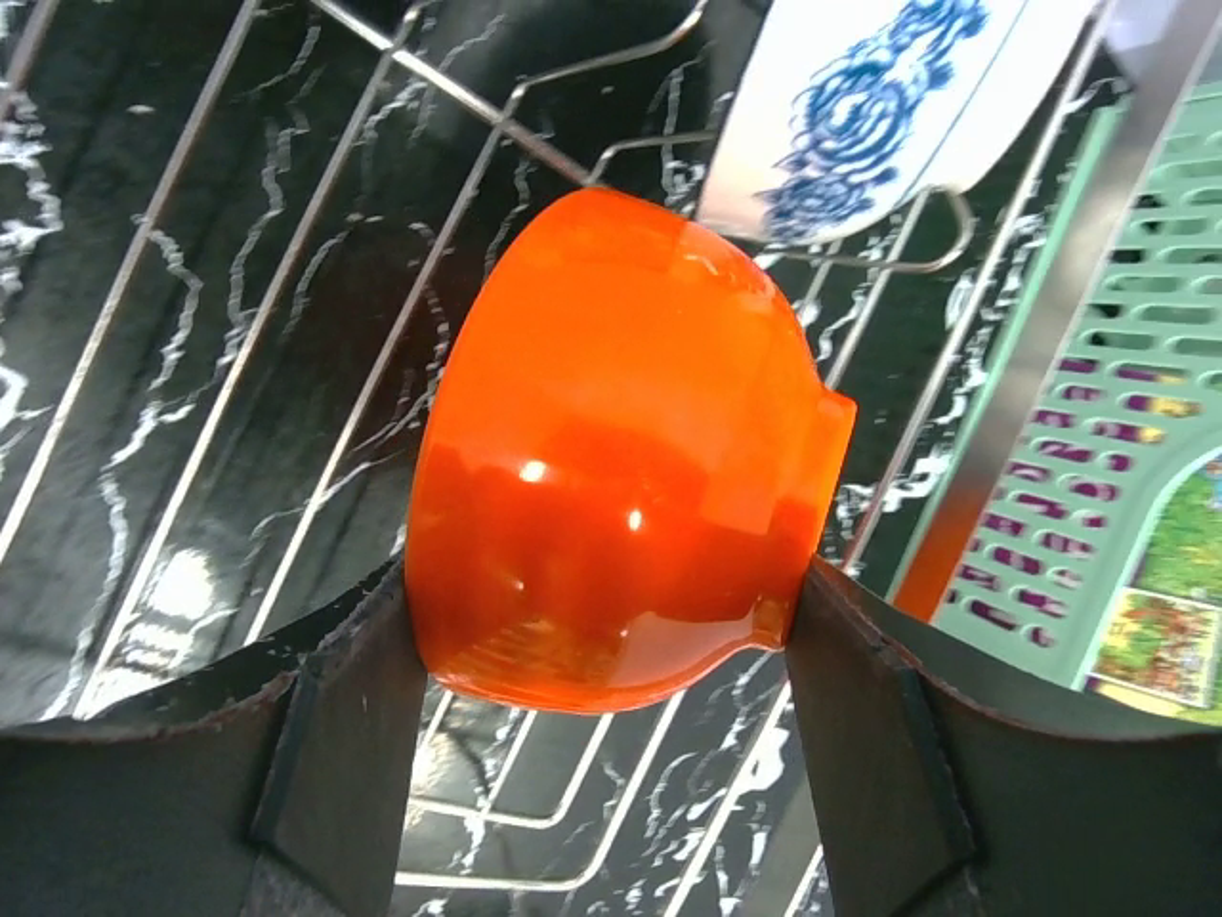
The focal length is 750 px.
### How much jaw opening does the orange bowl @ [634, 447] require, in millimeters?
68 millimeters.

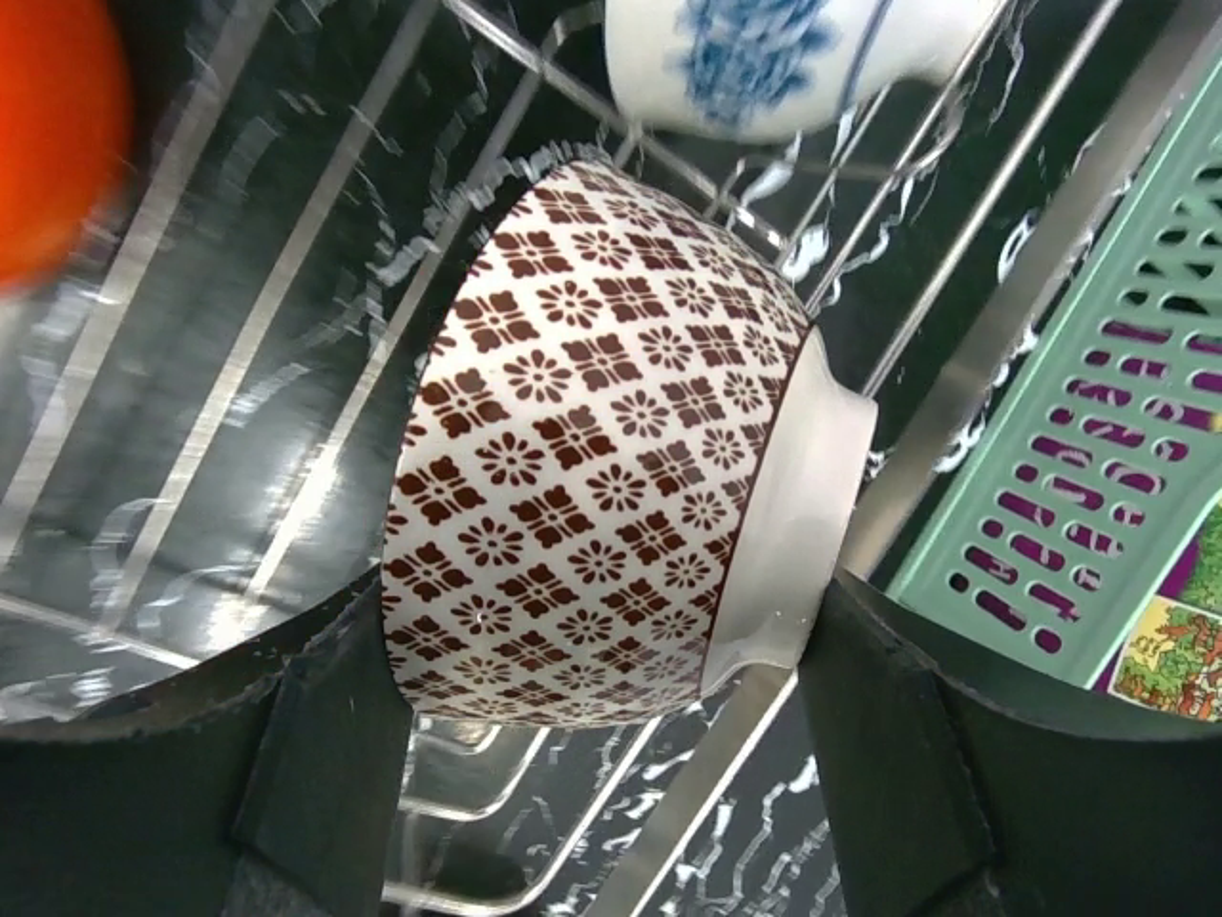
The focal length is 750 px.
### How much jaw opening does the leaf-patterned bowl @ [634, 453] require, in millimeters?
68 millimeters.

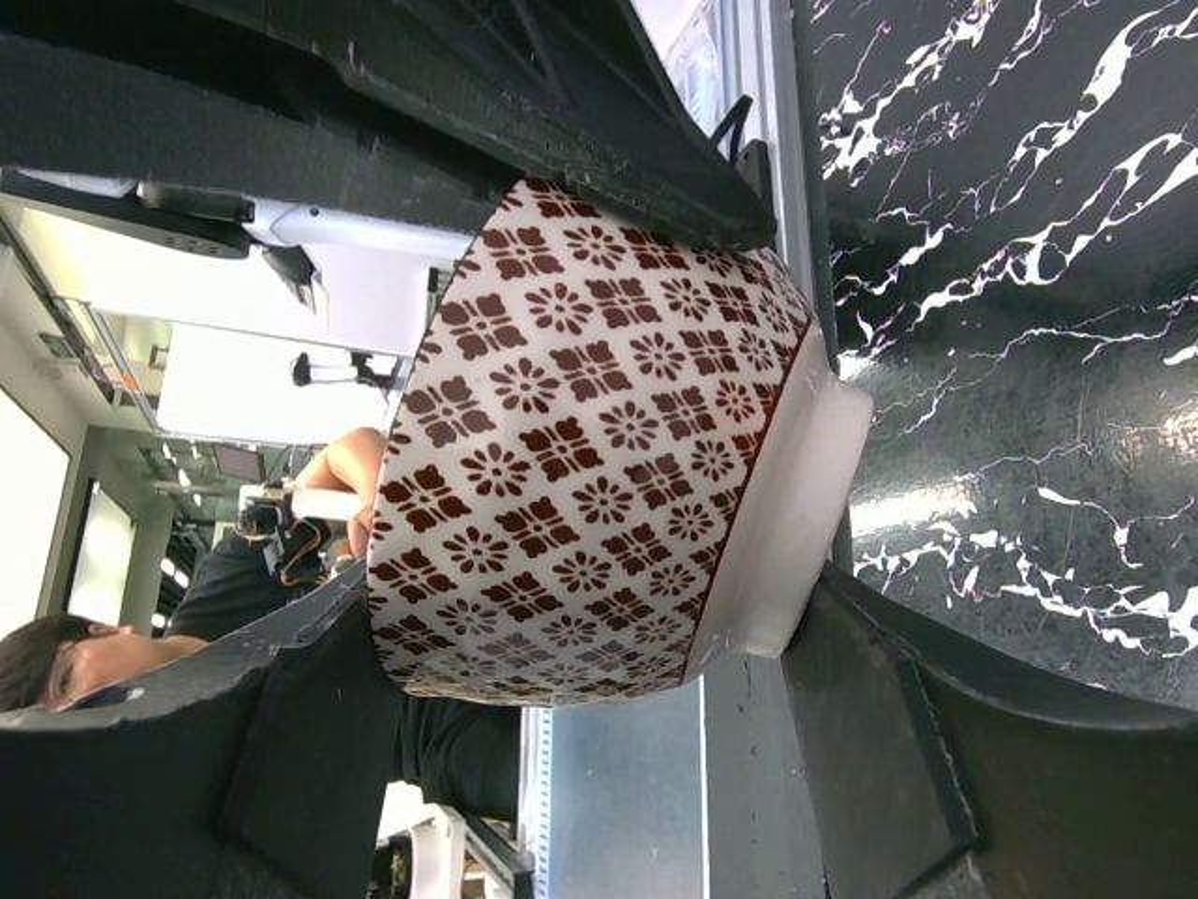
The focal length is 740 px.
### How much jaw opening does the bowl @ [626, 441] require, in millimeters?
69 millimeters.

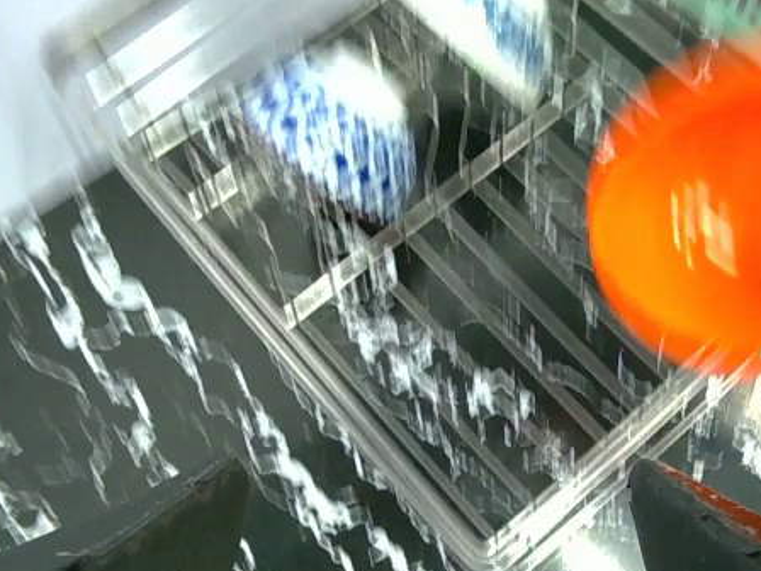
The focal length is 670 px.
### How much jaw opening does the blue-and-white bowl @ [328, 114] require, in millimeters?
99 millimeters.

